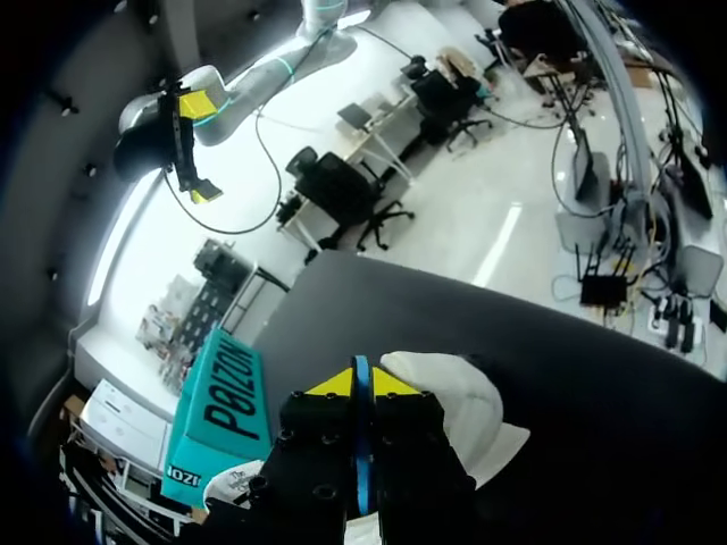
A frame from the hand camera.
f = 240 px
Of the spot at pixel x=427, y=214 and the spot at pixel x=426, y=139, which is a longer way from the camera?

The spot at pixel x=426, y=139

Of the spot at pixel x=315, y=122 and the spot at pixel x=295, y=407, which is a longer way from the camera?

The spot at pixel x=315, y=122

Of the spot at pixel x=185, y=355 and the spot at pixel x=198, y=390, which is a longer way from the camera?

The spot at pixel x=185, y=355

